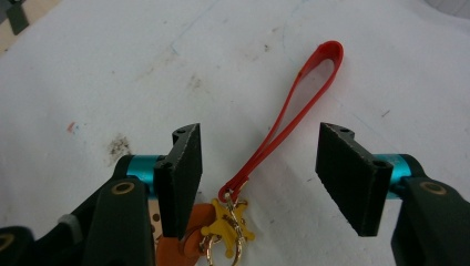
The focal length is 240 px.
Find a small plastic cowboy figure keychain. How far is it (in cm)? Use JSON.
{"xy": [216, 224], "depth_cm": 11.9}
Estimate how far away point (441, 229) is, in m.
0.050
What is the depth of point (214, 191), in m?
0.146
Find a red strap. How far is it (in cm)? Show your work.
Location: (328, 51)
Endpoints: (232, 200), (338, 43)
Apparent size = sqrt((338 - 232)^2 + (200 - 43)^2) = 189 px
True size ≈ 10.5 cm
Depth = focal length * true size / apparent size = 240 * 10.5 / 189 = 13.3 cm
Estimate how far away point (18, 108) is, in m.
0.212
